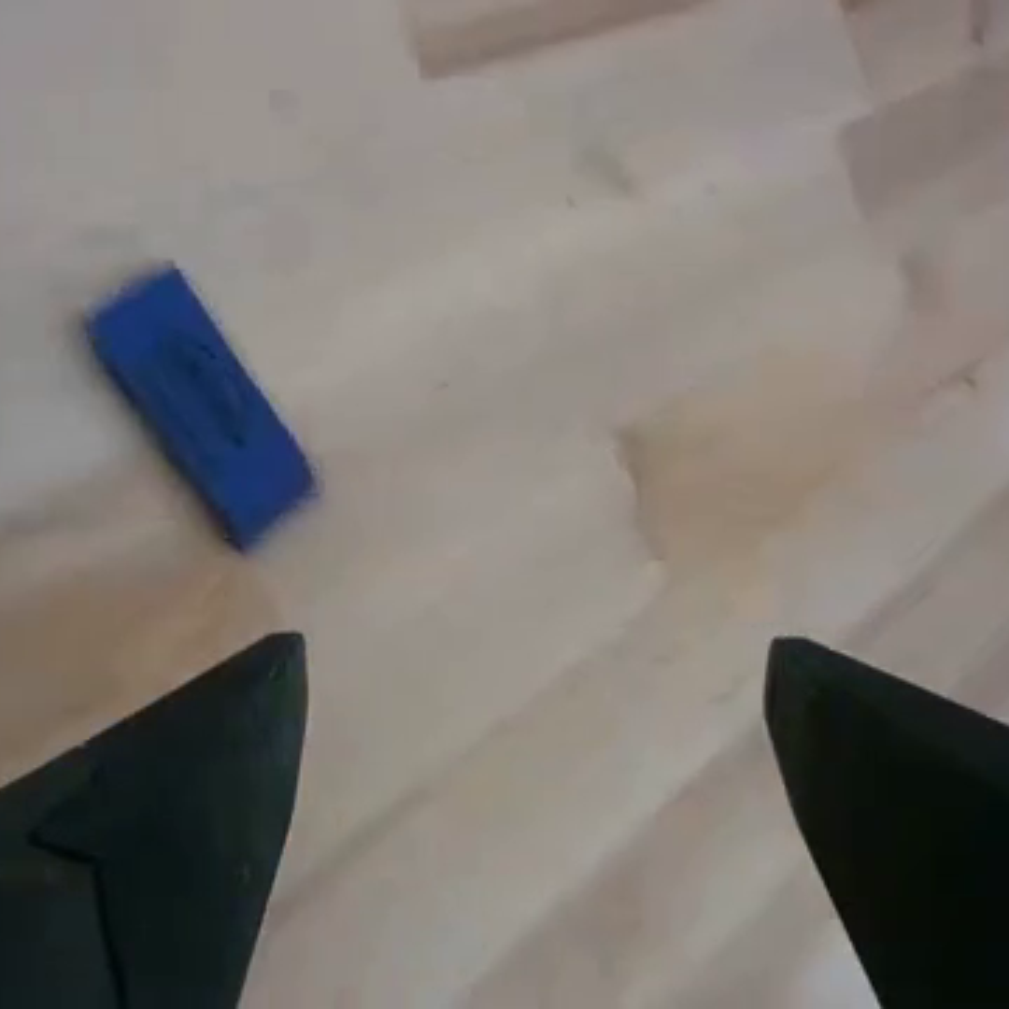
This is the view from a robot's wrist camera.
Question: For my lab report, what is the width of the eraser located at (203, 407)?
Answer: 2.0 cm or so.

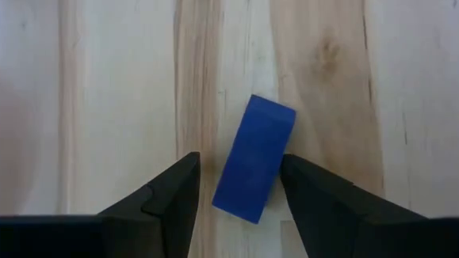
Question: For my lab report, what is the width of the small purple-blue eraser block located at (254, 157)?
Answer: 1.8 cm or so.

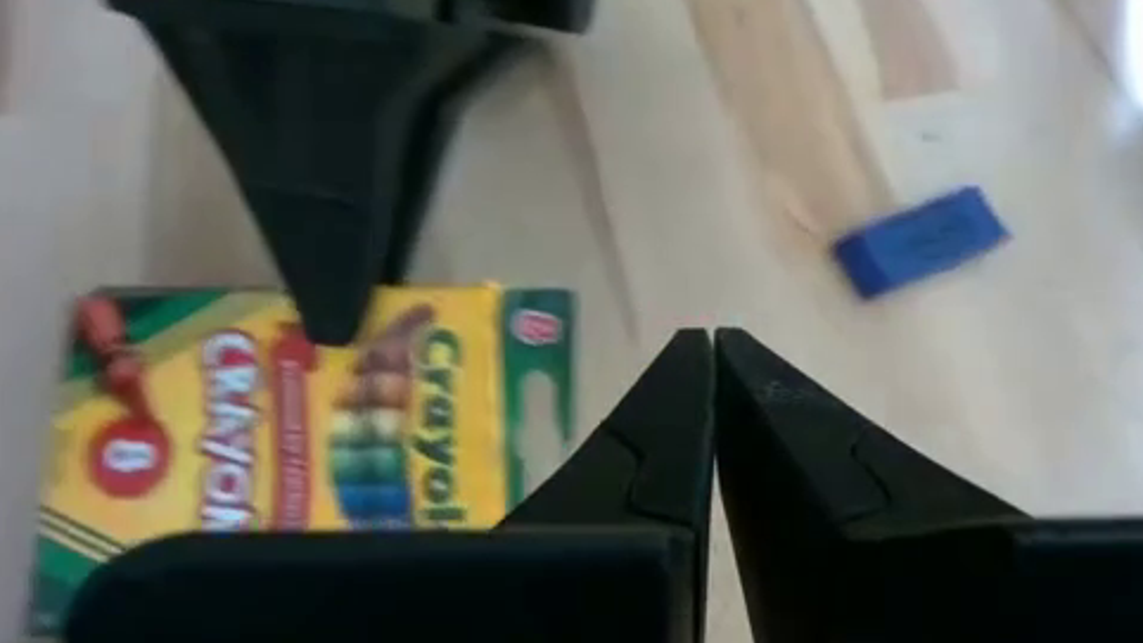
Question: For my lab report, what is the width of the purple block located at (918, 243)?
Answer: 2.0 cm or so.

